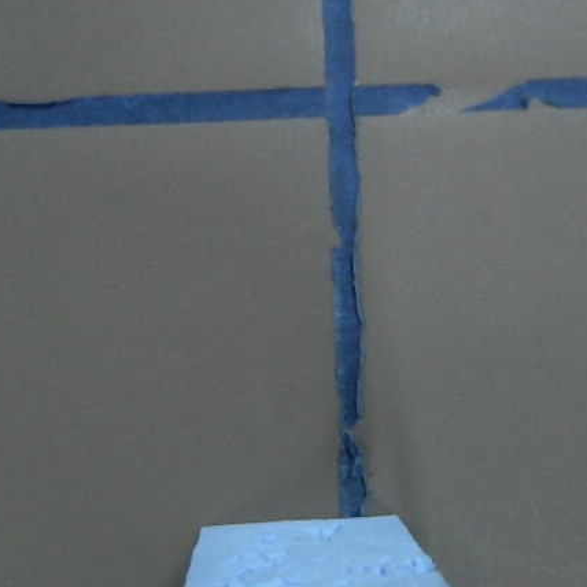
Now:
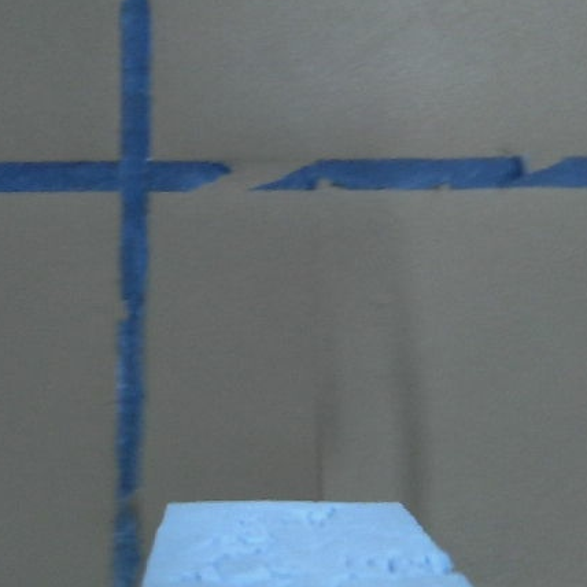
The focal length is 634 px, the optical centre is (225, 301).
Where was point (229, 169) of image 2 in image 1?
[438, 91]
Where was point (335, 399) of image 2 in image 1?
[561, 322]
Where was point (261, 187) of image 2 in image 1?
[472, 107]
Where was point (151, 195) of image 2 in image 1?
[359, 119]
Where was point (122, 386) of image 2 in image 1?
[338, 315]
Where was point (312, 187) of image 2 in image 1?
[523, 106]
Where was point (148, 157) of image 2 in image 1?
[355, 81]
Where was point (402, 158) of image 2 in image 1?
out of view
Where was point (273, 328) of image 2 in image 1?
[492, 250]
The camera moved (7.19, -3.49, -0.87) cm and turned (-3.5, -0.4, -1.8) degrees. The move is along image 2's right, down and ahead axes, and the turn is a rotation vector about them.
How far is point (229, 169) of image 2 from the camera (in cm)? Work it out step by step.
In image 1: (438, 91)
Lens distortion: small
Without the rotation = (438, 91) rotated by (3.5, 0.4, 1.8) degrees = (455, 54)
Disparity in x = 455 - 229 = 226 px
Pixels from centre = 455 - 225 = 230 px
Depth = (focal length * move right - pixels from centre * move ahead) / disparity = (634 * 7.19 - 230 * (-0.87)) / 226 = (4558.46 - (-200.1)) / 226 = 4758.56 / 226 = 21.1 cm
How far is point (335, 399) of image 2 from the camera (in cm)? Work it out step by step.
In image 1: (561, 322)
Lens distortion: small
Without the rotation = (561, 322) rotated by (3.5, 0.4, 1.8) degrees = (566, 294)
Disparity in x = 566 - 335 = 231 px
Pixels from centre = 566 - 225 = 341 px
Depth = (focal length * move right - pixels from centre * move ahead) / disparity = (634 * 7.19 - 341 * (-0.87)) / 231 = (4558.46 - (-296.67)) / 231 = 4855.13 / 231 = 21.0 cm
